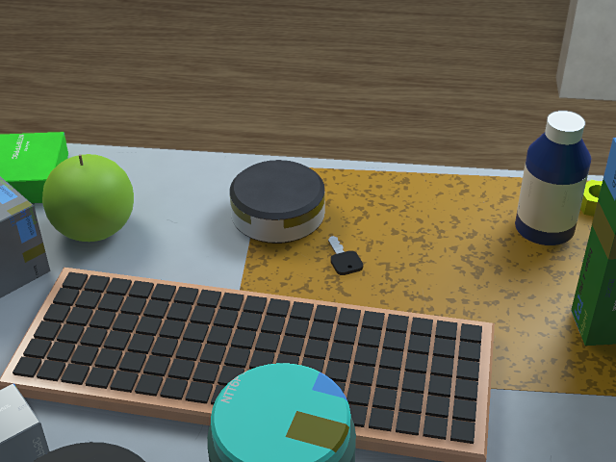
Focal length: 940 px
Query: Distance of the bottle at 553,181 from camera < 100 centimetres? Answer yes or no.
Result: Yes
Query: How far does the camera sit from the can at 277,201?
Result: About 81.9 centimetres
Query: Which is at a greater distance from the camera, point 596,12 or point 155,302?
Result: Point 596,12
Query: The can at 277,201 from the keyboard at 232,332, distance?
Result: About 14.1 centimetres
